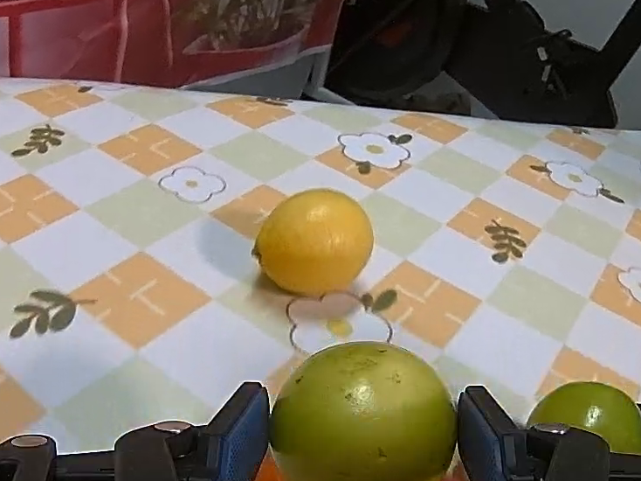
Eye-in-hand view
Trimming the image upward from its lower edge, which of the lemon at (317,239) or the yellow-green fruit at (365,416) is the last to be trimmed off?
the lemon

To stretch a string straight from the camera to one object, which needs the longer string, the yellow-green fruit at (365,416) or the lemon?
the lemon

